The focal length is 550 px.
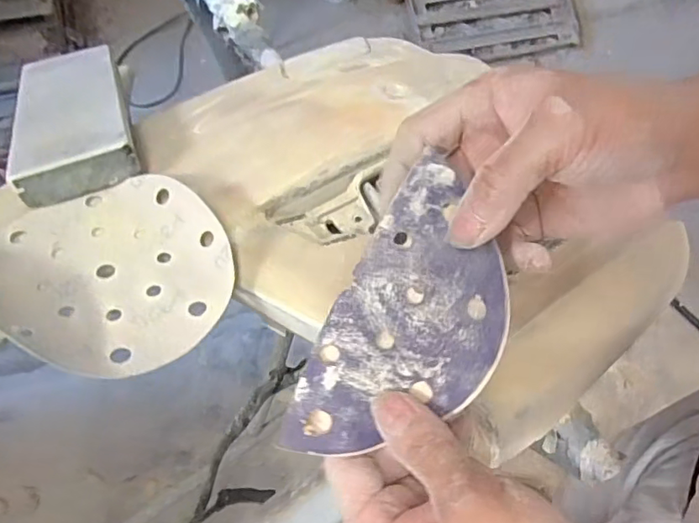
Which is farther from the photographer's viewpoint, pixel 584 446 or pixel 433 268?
pixel 584 446

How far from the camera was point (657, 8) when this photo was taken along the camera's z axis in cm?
180.0

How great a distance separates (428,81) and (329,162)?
0.499ft

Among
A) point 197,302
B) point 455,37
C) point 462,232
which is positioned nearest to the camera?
point 462,232

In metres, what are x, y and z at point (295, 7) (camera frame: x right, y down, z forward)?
(-0.146, -0.759, 1.859)

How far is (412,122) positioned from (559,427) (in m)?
0.277

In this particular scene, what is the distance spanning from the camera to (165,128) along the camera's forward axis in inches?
17.33

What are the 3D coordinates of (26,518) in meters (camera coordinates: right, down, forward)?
(-0.734, 0.598, 1.312)

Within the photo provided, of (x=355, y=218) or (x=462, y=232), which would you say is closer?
(x=462, y=232)

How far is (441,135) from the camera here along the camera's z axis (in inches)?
10.56

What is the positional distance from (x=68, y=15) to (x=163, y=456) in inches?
56.53

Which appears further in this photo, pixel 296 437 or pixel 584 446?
pixel 584 446

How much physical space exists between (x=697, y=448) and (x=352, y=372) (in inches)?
14.34

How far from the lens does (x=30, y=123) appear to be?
420 millimetres

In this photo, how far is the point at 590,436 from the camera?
389 millimetres

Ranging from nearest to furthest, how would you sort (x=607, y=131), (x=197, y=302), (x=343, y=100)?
(x=607, y=131), (x=197, y=302), (x=343, y=100)

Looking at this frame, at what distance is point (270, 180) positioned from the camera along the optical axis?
0.395 metres

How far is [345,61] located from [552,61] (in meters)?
1.500

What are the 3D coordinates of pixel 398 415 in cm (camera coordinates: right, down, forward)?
(2.1, 6.5, 22.5)

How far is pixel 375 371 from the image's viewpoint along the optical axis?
0.232m

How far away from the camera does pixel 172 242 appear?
355 millimetres

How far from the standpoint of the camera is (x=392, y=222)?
0.812 feet

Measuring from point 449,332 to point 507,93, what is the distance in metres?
0.110
